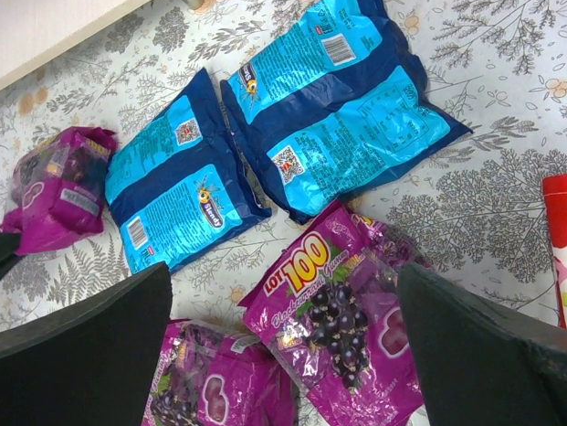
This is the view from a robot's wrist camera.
- For this image, determine the depth of the purple bag at pixel (342, 324). [cm]
If something is missing from the image, reply "none".
- about 29.6 cm
- 15 cm: is the surface at (270, 342) farther than that from the camera? Return a boolean.
- true
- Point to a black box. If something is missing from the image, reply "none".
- none
- Tell me if the surface at (151, 249) is nearer to the camera than 100 cm. Return a boolean.
- true
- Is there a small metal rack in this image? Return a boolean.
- false
